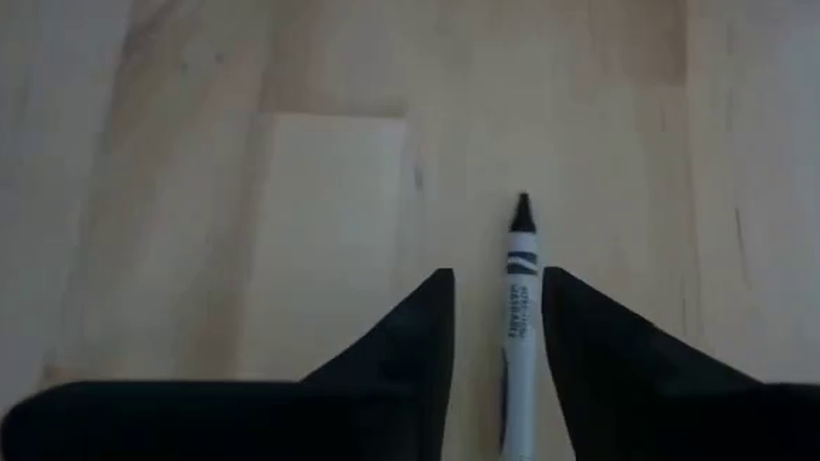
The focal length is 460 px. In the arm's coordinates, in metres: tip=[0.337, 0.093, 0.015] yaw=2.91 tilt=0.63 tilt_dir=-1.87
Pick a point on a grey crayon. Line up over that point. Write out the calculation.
Grey crayon: at (515, 334)
Spot straight below the gripper: (490, 294)
Error right in the picture ≈ 0.005 m
Error up in the picture ≈ -0.011 m
Picture right, in the arm's axes = (cos(yaw), sin(yaw)) = (cos(2.91), sin(2.91)) = (-0.973, 0.230)
Picture up, in the arm's axes = (-sin(yaw), cos(yaw)) = (-0.230, -0.973)
Move = error right × picture right + error up × picture up = 0.005 × (-0.973, 0.230) + (-0.011) × (-0.230, -0.973) = (-0.002, 0.012) m
Goal = tip + move = (0.337, 0.093) + (-0.002, 0.012) = (0.335, 0.105) m
Distance to move = √((-0.002)² + 0.012²) = 0.012 m
Lined up before moving (within 0.02 m)? 0.012 < 0.02, so yes
